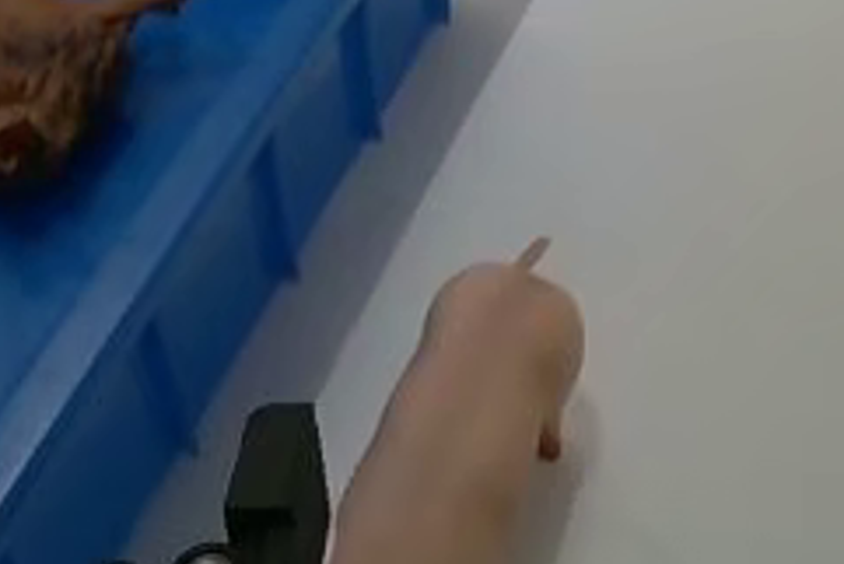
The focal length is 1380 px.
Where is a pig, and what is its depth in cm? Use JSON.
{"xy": [450, 488], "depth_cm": 23.0}
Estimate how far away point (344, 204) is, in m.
0.330
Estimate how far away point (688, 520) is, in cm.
27.8
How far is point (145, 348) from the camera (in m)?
0.245
